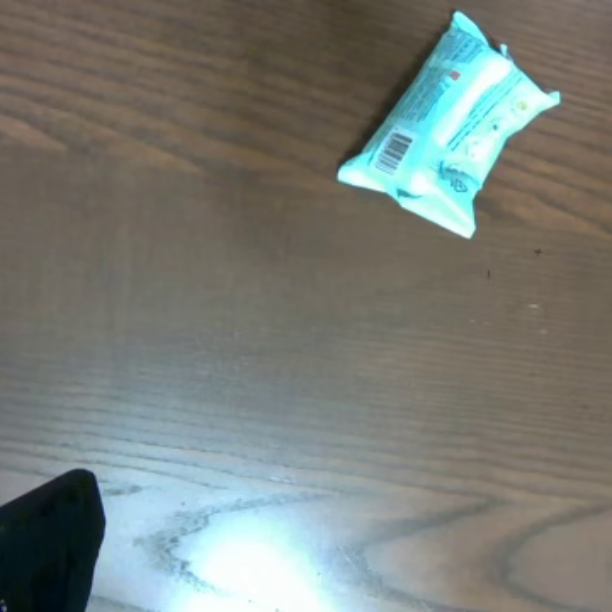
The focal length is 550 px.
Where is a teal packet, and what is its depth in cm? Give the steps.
Location: (471, 101)
Opposite edges: (403, 206), (511, 59)
Size in pixels = √((511 - 403)² + (206 - 59)²) = 182 px
True size ≈ 10.6 cm
Depth = focal length · true size / size in pixels = 550 · 10.6 / 182 = 32.0 cm
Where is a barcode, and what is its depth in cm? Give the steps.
Location: (388, 160)
Opposite edges: (384, 170), (403, 134)
Size in pixels = √((403 - 384)² + (170 - 134)²) = 41 px
True size ≈ 2.2 cm
Depth = focal length · true size / size in pixels = 550 · 2.2 / 41 = 29.5 cm
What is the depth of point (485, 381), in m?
0.354
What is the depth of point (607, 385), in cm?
37.3
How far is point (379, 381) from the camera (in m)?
0.340
